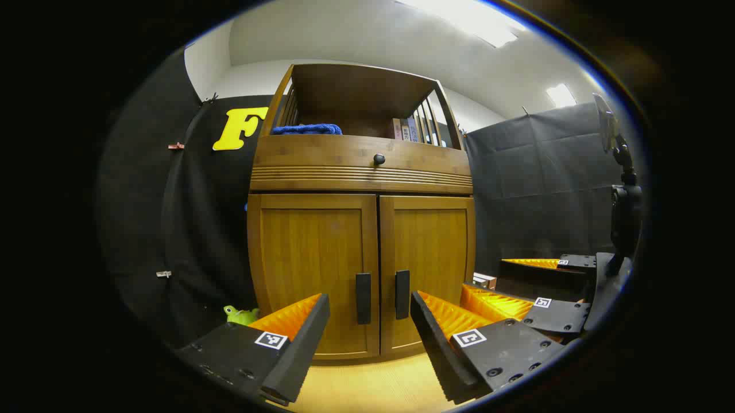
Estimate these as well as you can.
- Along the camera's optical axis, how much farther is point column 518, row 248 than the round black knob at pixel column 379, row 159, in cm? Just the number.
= 43.8
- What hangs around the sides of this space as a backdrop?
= Black fabric sheets
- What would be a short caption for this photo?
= Robot gripper facing a wooden cabinet
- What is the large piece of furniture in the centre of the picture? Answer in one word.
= Cabinet
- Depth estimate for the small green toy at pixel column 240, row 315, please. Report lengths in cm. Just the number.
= 36.7
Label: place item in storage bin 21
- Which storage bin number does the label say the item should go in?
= Bin 21
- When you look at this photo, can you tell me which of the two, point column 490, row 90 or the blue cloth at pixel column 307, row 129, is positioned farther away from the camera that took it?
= point column 490, row 90
